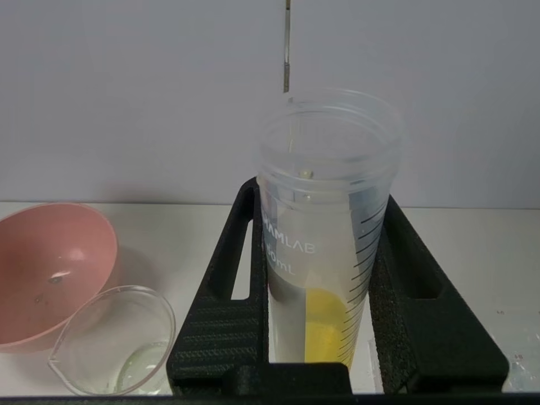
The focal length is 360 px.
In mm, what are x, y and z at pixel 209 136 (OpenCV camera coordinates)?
(-64, -70, 392)

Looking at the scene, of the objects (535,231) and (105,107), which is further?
(535,231)

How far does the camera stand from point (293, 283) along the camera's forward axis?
0.099 meters

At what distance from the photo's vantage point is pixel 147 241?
1.455 ft

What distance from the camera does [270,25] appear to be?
0.978 feet

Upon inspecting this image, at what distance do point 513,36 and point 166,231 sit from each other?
410 mm

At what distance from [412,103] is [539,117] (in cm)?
13.5

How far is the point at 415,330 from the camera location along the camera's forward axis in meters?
0.069

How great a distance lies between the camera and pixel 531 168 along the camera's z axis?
40.8 centimetres

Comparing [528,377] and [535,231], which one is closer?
[528,377]

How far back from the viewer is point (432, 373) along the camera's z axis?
0.061 metres

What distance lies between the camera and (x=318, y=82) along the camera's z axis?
0.337 m

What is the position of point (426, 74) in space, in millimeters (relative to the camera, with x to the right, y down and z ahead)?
(144, -118, 326)

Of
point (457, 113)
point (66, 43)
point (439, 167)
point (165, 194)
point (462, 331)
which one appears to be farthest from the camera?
point (165, 194)

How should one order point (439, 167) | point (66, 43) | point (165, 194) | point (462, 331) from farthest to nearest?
1. point (165, 194)
2. point (439, 167)
3. point (66, 43)
4. point (462, 331)

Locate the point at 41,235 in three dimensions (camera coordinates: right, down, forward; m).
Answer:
(-0.243, 0.035, 0.393)

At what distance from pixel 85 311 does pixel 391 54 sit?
13.94 inches

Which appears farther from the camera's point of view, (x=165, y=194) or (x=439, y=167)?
(x=165, y=194)

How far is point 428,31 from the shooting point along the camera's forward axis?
29.7cm

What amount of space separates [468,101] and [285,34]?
191 mm

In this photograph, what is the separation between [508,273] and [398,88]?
0.254 m

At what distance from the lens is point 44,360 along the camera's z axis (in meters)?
0.365

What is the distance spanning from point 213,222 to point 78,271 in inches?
6.26
